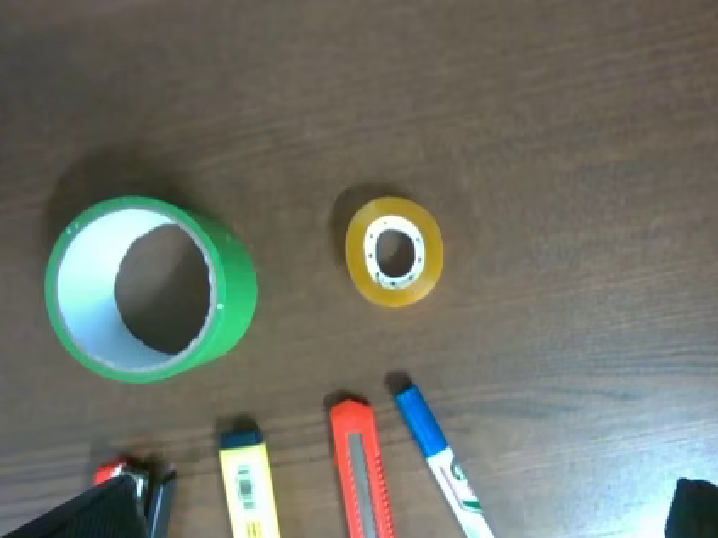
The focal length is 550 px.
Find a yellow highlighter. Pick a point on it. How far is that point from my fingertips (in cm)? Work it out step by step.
Where the fingertips would meet: at (410, 506), depth ≈ 9.5 cm
Yellow highlighter: at (243, 457), depth ≈ 30.0 cm
Forward = object depth - fingertip depth = 30.0 - 9.5 = 20.5 cm
Right of the fingertips ≈ -9.1 cm
Down from the fingertips ≈ 4.9 cm
Straight-line distance = sqrt(forward^2 + right^2 + down^2) = sqrt(20.5^2 + (-9.1)^2 + 4.9^2) = 23.0 cm
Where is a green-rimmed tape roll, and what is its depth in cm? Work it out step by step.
Location: (100, 235)
Opposite edges: (114, 380), (181, 210)
Apparent size = sqrt((181 - 114)^2 + (380 - 210)^2) = 183 px
Physical size ≈ 8.8 cm
Depth = focal length * physical size / apparent size = 550 * 8.8 / 183 = 26.4 cm
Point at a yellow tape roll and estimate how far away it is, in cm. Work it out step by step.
Location: (391, 212)
Opposite edges: (393, 197), (393, 306)
Apparent size = 306 - 197 = 109 px
Physical size ≈ 5.7 cm
Depth = focal length * physical size / apparent size = 550 * 5.7 / 109 = 28.8 cm
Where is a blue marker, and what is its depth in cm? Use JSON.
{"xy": [418, 414], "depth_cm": 30.0}
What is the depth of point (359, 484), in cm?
30.8
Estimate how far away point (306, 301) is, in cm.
31.1
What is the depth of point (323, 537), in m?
0.316
